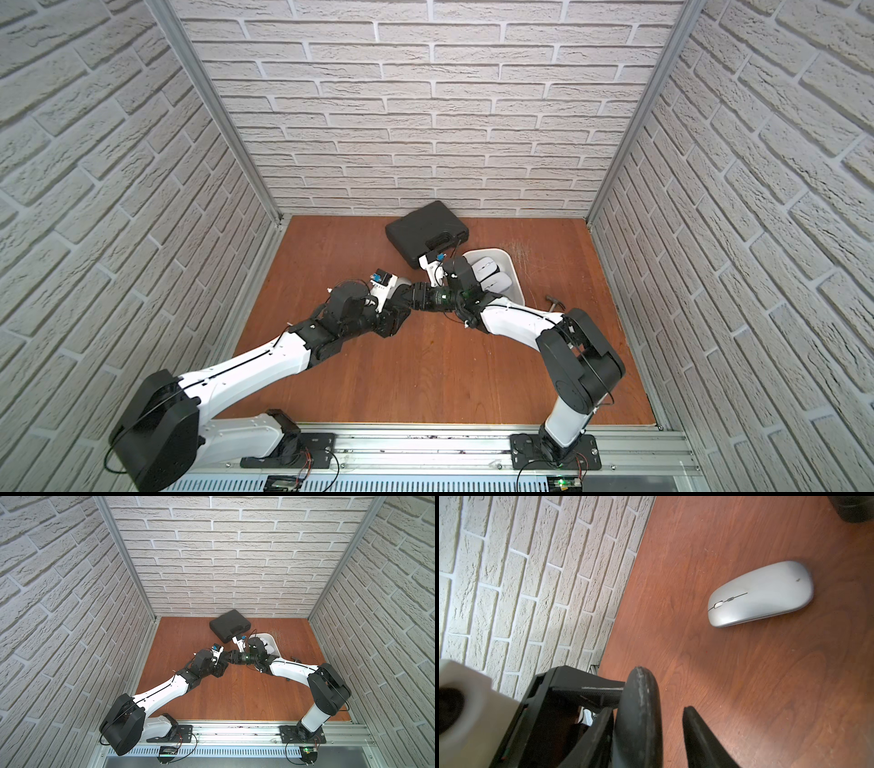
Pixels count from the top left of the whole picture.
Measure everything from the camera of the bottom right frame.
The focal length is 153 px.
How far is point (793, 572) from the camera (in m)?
0.173
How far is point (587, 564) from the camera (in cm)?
57.3
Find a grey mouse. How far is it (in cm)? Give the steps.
Position in the image: (761, 595)
Edges: (753, 570), (765, 617)
Span in the image = sqrt((765 - 753)^2 + (617 - 570)^2) = 49 px
Actual span ≈ 5.9 cm
Depth = focal length * actual span / span in the image = 153 * 5.9 / 49 = 18.4 cm
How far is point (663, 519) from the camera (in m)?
0.491
